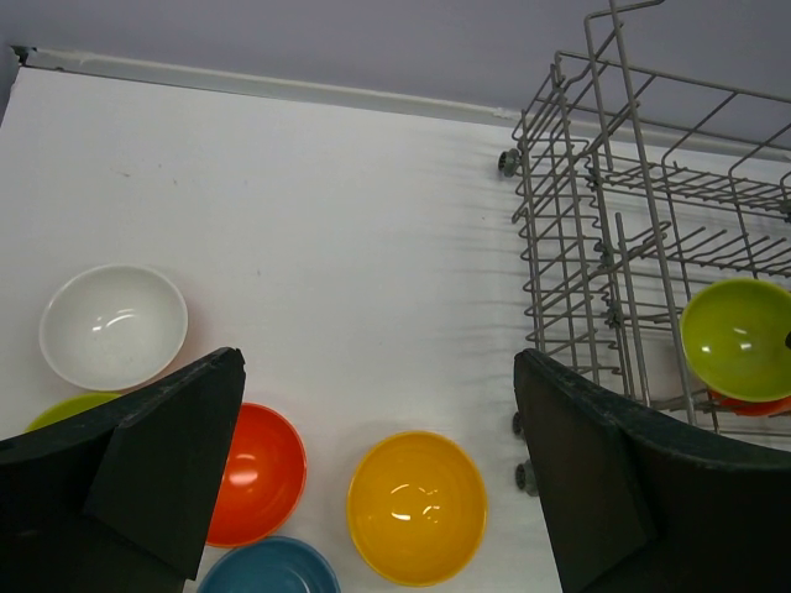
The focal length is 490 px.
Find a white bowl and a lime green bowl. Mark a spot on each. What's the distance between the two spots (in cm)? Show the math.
White bowl: at (114, 324), depth: about 45.0 cm
Lime green bowl: at (737, 320), depth: about 44.5 cm
Offset across the image: about 58.1 cm
Depth offset = 45.0 - 44.5 = 0.5 cm
Total distance = sqrt(offset across the image^2 + depth offset^2) = sqrt(58.1^2 + 0.5^2) = 58.1 cm
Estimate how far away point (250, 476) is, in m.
0.43
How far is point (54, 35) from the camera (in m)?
0.55
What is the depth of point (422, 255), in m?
0.56
